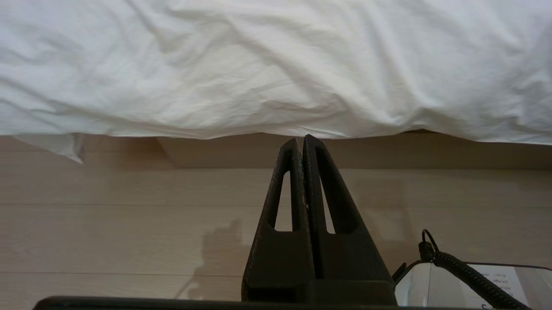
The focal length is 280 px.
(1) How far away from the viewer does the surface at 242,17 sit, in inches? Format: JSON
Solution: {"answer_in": 15.7}
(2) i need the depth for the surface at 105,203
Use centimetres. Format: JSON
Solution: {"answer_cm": 85.9}
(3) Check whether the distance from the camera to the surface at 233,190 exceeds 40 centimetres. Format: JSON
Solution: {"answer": true}
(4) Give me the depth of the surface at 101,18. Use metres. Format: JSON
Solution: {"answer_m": 0.405}
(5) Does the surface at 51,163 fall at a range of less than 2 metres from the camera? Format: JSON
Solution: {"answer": true}
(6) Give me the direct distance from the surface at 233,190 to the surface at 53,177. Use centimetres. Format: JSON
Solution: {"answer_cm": 60.1}
